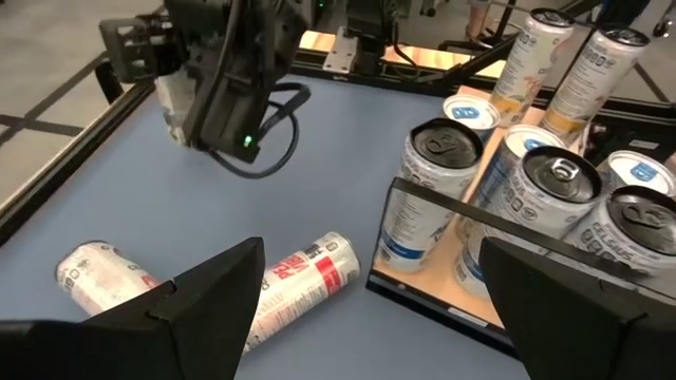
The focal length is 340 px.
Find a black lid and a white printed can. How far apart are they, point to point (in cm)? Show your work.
Black lid: at (560, 172), depth ~ 23.9 cm
White printed can: at (614, 51), depth ~ 41.4 cm
Difference in the image plane ~ 24.1 cm
Depth difference = 41.4 - 23.9 = 17.5 cm
Distance = sqrt(difference in the image plane**2 + depth difference**2) = sqrt(24.1**2 + 17.5**2) = 29.8 cm
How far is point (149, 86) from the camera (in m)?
0.602
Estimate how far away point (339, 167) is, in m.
0.518
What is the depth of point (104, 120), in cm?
52.6
